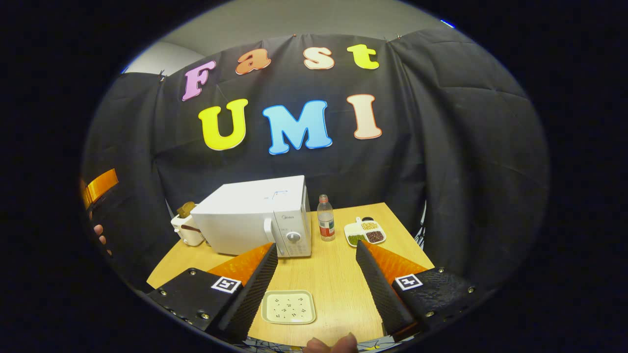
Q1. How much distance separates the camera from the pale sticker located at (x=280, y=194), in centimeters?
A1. 51.0

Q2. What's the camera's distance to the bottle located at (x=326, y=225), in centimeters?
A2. 55.6

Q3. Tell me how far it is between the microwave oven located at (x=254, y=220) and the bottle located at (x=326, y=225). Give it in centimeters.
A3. 26.0

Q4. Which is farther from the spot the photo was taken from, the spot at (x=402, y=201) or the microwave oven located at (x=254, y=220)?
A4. spot at (x=402, y=201)

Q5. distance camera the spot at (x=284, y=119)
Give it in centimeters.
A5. 74.8

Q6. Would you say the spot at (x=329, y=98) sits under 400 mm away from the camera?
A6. no

